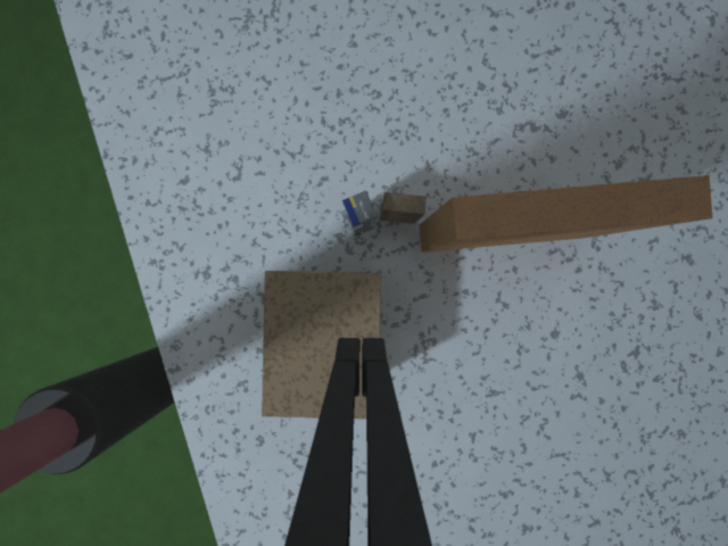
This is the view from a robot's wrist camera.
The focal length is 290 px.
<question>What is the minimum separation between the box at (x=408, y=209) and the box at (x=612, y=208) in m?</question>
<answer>0.005</answer>
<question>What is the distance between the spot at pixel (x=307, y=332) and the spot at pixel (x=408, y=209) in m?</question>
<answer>0.136</answer>
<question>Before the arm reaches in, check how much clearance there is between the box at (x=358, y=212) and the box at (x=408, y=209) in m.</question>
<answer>0.009</answer>
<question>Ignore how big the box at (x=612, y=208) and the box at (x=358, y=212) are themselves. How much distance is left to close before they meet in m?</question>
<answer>0.048</answer>
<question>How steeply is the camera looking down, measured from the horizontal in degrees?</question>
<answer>90</answer>
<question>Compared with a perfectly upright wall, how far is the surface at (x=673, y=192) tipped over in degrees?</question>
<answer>90</answer>
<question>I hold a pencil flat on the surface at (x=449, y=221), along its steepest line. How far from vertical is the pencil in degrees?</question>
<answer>1</answer>
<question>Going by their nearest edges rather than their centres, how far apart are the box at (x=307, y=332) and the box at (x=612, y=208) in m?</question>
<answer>0.053</answer>
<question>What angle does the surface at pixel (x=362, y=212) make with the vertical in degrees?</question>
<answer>90</answer>
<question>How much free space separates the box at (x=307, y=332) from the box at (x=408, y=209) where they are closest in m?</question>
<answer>0.056</answer>
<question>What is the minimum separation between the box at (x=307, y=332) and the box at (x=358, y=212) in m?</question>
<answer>0.038</answer>
